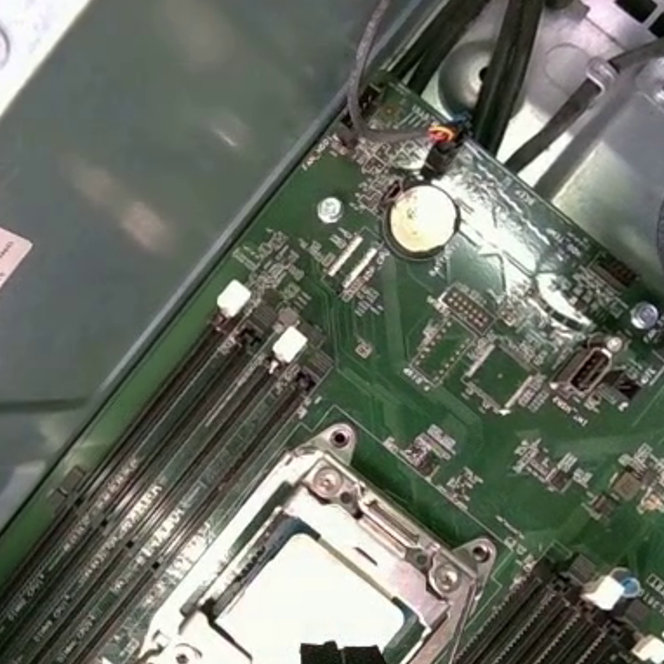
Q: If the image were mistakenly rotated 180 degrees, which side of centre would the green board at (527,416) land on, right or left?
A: left
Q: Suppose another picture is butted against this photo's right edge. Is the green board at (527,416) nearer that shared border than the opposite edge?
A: yes
